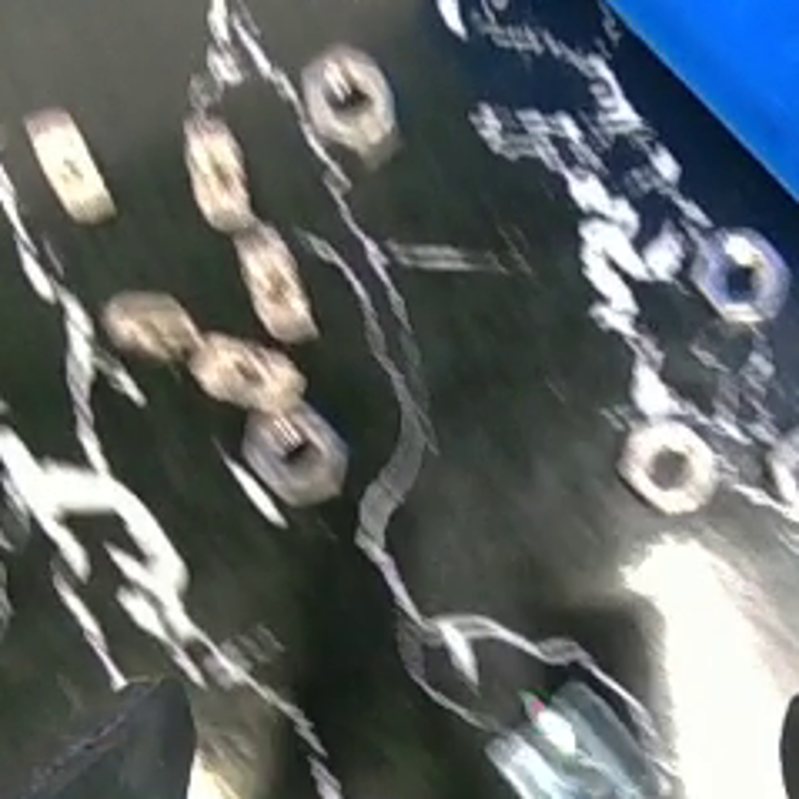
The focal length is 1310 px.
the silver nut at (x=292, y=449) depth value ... 8.3 inches
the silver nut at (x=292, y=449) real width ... 0.7 inches
